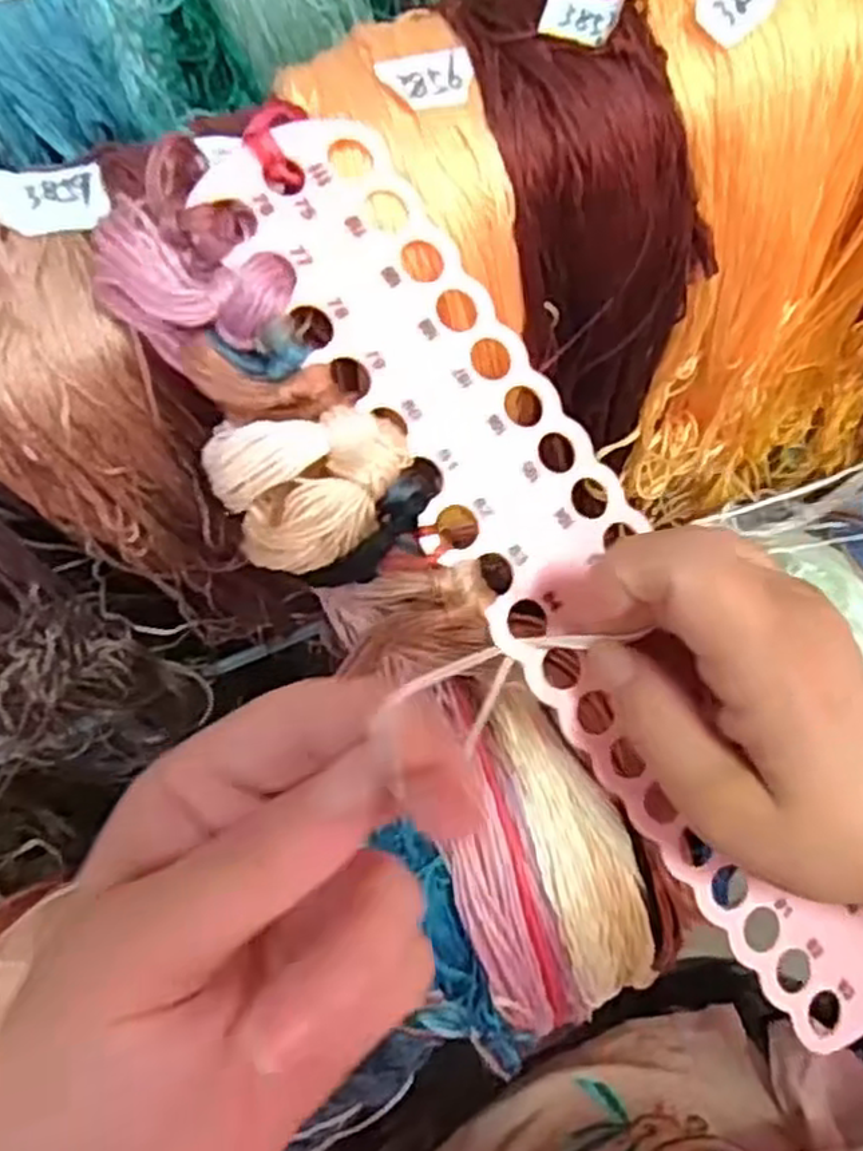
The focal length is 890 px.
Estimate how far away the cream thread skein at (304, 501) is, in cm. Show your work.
Opposite edges: (201, 460), (413, 460)
True size ≈ 5.4 cm
Size in the image = 413 - 201 = 212 px
Distance from the camera = focal length · true size / size in the image = 890 · 5.4 / 212 = 22.7 cm
